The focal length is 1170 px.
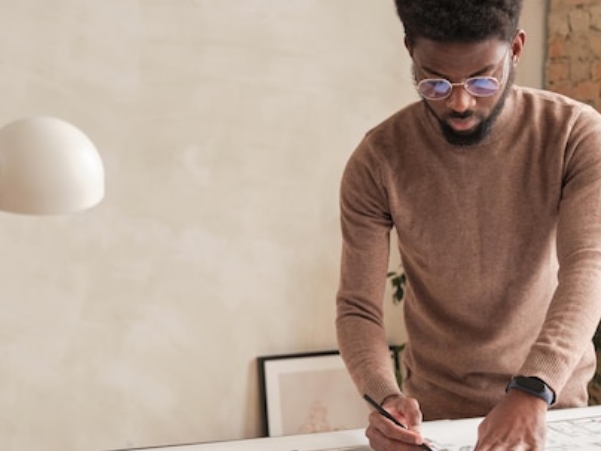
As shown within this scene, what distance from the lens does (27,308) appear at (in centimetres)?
396

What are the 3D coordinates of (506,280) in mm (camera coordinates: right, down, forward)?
(431, 115, 2460)

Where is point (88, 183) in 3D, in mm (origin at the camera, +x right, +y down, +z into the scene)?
(-220, -43, 1211)

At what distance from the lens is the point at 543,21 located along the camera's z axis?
4.70m

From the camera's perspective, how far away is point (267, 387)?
169 inches

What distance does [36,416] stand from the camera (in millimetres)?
4005

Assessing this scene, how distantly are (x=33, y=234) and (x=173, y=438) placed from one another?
90cm

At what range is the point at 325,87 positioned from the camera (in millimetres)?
4367

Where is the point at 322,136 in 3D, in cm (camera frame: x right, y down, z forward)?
(8, -33, 437)

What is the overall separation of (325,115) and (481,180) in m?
1.94

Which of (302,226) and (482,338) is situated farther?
(302,226)

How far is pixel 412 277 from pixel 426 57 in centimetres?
53

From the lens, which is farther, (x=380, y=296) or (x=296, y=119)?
(x=296, y=119)

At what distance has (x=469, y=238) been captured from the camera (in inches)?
97.1

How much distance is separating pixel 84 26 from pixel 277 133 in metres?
0.80

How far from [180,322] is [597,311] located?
2.20 meters

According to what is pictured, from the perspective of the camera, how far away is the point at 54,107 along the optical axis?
3950mm

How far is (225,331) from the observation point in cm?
426

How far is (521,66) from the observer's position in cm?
471

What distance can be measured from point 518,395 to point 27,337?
7.64ft

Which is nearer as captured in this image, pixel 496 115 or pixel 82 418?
pixel 496 115
